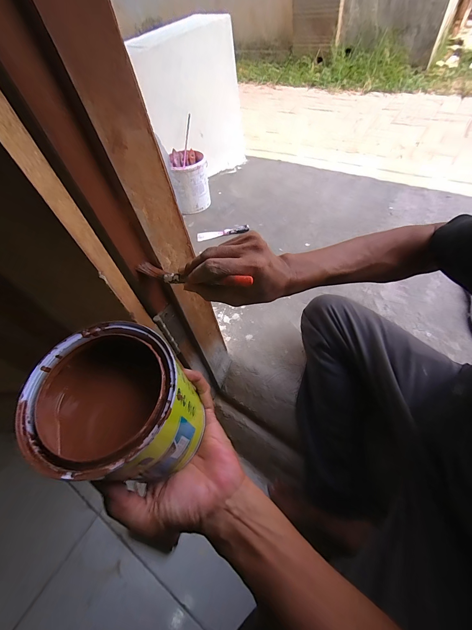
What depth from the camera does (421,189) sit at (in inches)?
45.53

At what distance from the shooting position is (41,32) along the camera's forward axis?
18.8cm

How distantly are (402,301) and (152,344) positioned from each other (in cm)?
78.0

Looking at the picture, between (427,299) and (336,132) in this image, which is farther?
(336,132)

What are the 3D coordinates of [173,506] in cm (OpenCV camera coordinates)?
(-5.2, 15.9, 22.5)

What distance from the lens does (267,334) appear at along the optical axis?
2.436 ft

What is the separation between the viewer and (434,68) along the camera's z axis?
1.849m

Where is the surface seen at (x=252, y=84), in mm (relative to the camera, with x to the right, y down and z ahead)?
(138, -1868, 2196)

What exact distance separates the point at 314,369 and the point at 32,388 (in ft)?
1.638

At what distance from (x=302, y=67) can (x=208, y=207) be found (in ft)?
5.991

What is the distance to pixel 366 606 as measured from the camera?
22.4 centimetres

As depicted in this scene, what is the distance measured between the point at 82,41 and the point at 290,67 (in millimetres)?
2610

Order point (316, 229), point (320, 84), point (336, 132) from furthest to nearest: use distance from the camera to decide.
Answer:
point (320, 84) → point (336, 132) → point (316, 229)

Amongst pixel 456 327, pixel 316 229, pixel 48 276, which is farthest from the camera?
pixel 316 229

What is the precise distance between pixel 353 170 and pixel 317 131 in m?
0.546

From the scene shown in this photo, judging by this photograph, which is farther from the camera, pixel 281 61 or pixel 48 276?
pixel 281 61

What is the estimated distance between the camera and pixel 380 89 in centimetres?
186.5

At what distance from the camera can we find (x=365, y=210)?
3.635 ft

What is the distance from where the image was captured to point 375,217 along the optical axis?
3.541 ft

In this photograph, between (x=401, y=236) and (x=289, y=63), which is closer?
(x=401, y=236)

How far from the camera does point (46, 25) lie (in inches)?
7.38

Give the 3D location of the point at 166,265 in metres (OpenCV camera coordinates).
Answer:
(-0.097, -0.068, 0.375)
